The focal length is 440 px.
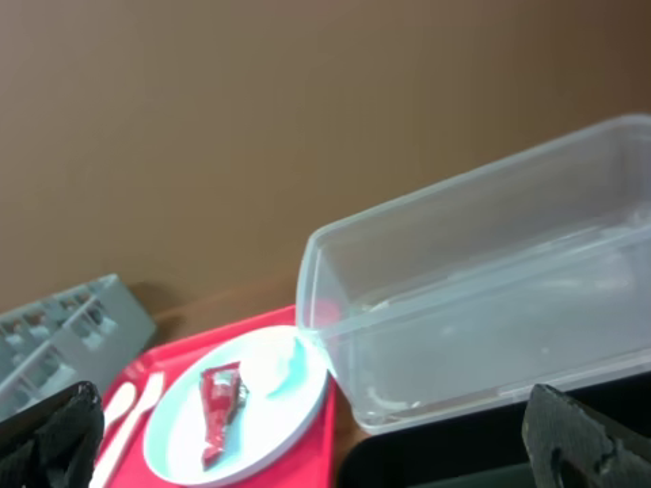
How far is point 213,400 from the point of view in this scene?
41.5 centimetres

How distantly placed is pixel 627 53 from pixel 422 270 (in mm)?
354

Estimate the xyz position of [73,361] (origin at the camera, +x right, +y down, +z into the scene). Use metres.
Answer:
(-0.295, 0.138, 0.505)

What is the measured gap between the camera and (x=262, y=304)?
0.586 metres

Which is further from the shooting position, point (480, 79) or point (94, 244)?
point (94, 244)

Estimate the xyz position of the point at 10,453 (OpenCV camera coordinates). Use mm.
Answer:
(-48, 32, 65)

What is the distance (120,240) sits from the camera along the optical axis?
656mm

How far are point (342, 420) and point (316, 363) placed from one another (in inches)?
2.76

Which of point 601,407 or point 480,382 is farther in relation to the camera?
point 480,382

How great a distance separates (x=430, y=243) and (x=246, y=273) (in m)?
0.316

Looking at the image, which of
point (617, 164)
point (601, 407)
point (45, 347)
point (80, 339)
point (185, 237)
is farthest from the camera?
point (185, 237)

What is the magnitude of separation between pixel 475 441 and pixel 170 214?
510 mm

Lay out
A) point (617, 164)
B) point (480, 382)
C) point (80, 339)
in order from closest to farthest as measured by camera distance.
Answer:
1. point (480, 382)
2. point (617, 164)
3. point (80, 339)

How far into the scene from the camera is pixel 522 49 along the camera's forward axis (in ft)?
1.692

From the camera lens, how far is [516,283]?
0.268 metres

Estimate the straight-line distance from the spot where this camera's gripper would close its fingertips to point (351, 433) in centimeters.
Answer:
26.2

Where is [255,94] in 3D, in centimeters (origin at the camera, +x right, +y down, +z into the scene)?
(-8.9, -19.0, 55.3)

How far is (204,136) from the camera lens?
581 mm

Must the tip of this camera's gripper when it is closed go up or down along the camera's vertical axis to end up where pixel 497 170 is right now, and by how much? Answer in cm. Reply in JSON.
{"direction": "up", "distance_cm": 10.3}

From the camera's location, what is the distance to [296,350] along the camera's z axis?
44.3 centimetres

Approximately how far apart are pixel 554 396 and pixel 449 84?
1.683ft

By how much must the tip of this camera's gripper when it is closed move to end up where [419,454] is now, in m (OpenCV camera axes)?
(0.061, 0.096, 0.177)

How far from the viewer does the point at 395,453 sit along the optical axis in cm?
27.4

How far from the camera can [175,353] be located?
1.786 feet

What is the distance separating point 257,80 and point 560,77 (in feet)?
1.201

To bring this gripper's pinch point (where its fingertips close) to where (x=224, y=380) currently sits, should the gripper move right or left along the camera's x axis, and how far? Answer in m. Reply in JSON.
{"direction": "left", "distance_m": 0.099}

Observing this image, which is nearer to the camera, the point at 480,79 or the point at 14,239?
the point at 480,79
